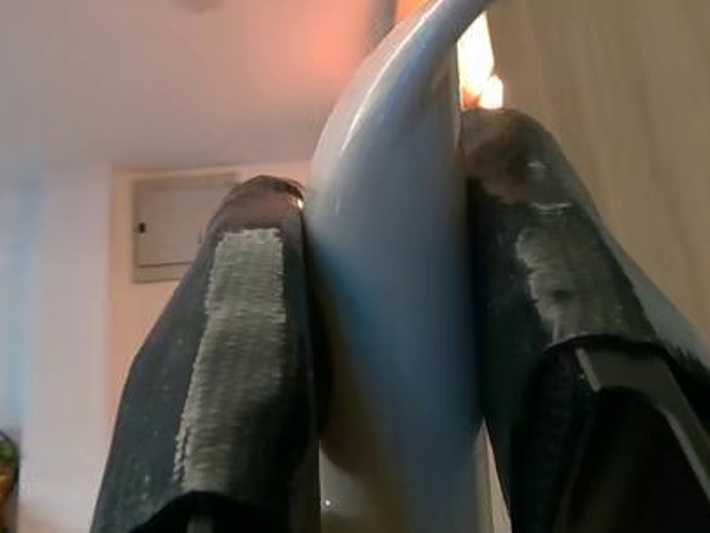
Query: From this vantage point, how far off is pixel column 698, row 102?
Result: 0.905 m
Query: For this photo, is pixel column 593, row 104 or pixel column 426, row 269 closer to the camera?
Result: pixel column 426, row 269
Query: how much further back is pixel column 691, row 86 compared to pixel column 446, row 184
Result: 0.834 m
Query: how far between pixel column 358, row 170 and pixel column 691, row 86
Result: 0.965 m
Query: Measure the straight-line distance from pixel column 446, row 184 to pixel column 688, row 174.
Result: 0.906 m
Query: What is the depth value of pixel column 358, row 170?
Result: 0.074 m
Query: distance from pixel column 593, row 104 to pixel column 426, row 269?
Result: 0.900 m
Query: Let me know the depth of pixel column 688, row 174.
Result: 0.884 m
